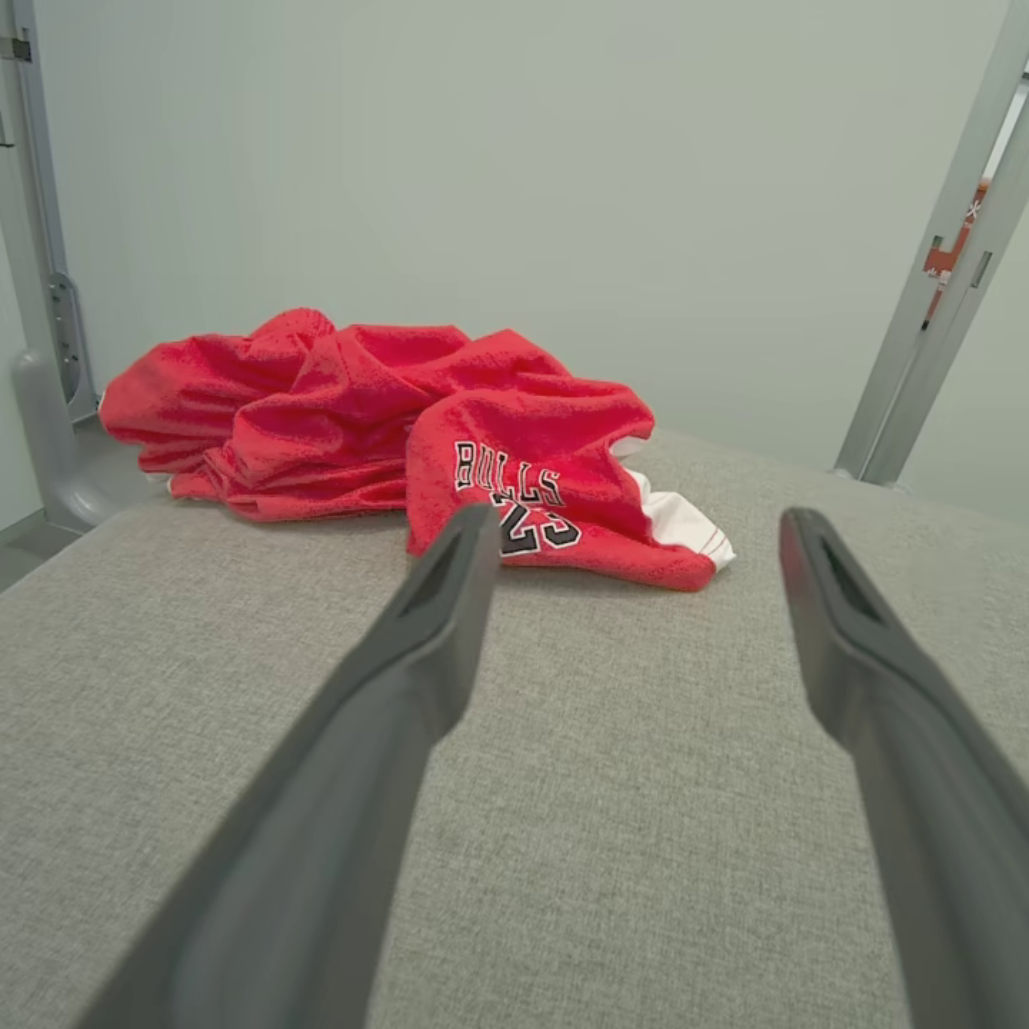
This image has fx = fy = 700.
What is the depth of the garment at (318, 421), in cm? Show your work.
Physical size ≈ 25.2 cm
Edge pixels: (105, 391), (620, 464)
Size in pixels = √((620 − 105)² + (464 − 391)²) = 520 px
Depth = focal length × physical size / size in pixels = 700 × 25.2 / 520 = 33.9 cm
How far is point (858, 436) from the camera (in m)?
0.787
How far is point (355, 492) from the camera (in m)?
0.323
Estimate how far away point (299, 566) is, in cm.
30.3
